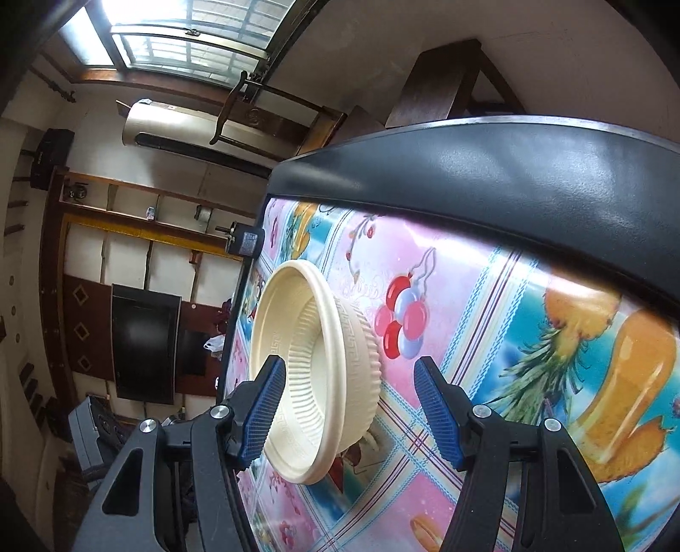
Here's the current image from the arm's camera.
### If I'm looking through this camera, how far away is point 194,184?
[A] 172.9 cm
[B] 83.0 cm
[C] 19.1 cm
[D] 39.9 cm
A

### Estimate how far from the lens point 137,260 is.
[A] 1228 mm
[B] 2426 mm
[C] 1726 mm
C

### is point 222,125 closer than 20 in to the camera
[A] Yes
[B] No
B

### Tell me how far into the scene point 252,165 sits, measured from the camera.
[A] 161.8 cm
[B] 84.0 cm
A

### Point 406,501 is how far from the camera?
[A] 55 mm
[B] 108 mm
B

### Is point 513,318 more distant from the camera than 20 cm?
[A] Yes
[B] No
B

